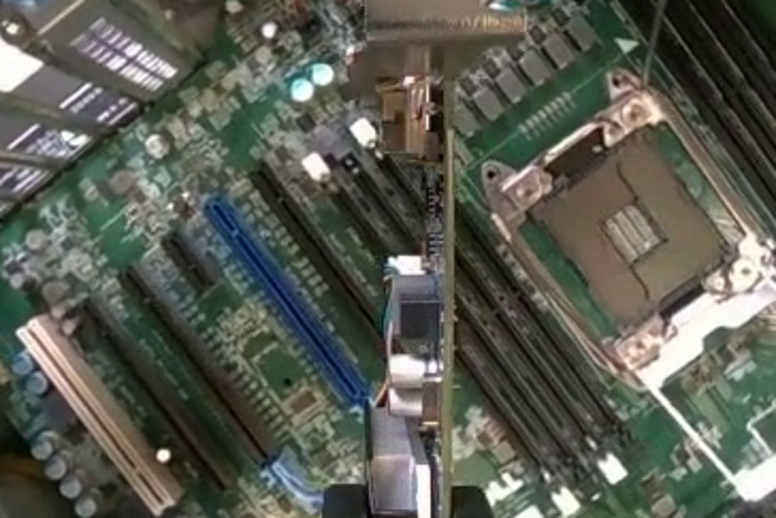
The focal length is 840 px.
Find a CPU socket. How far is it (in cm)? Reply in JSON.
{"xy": [623, 207], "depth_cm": 30.2}
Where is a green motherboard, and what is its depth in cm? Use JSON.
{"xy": [263, 133], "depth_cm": 30.9}
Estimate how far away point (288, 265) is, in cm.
31.1
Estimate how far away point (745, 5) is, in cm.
29.5
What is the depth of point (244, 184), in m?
0.310
